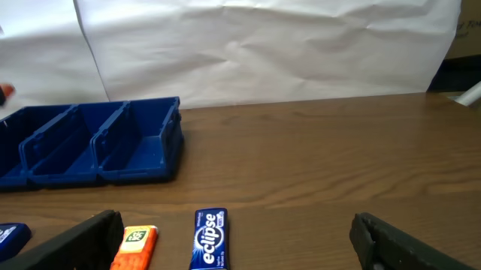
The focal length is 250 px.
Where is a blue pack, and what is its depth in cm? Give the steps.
Pixel: (211, 235)
Opposite edges: (194, 238), (227, 238)
Size in the image = 227 - 194 = 33 px
Actual size ≈ 3.5 cm
Distance from the camera = focal length × actual size / size in the image = 250 × 3.5 / 33 = 26.5 cm
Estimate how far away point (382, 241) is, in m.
0.080
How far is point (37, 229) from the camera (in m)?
0.314
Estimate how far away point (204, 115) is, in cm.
57.9
